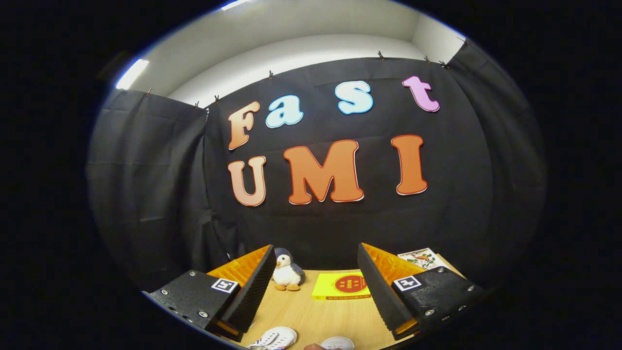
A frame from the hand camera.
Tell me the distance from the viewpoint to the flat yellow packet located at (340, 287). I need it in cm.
About 46.4cm from the camera.
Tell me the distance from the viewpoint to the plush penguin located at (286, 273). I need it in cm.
About 55.7cm from the camera.
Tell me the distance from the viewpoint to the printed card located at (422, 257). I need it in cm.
About 46.4cm from the camera.
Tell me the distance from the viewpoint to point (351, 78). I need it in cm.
About 72.0cm from the camera.
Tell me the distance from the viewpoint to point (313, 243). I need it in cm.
About 82.1cm from the camera.
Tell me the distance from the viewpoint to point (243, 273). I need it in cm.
About 8.4cm from the camera.
